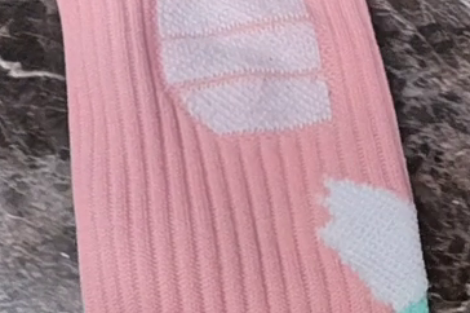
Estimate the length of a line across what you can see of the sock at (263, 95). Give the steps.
True size ≈ 8.6 cm
Endpoints: (73, 175), (376, 49)
Apparent size = √((376 − 73)² + (175 − 49)²) = 328 px
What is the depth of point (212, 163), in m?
0.104
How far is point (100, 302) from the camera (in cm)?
9.8
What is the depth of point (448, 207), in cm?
10.6
